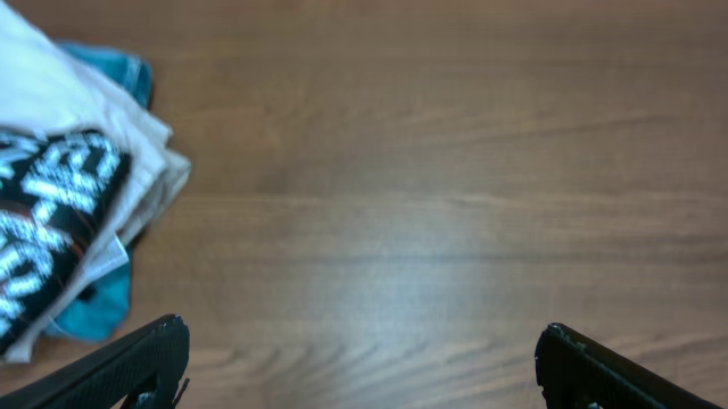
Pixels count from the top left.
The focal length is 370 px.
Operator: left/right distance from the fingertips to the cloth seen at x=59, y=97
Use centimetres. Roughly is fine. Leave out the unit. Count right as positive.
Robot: -29
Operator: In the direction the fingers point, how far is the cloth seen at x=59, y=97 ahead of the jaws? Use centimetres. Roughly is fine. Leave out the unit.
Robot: 28
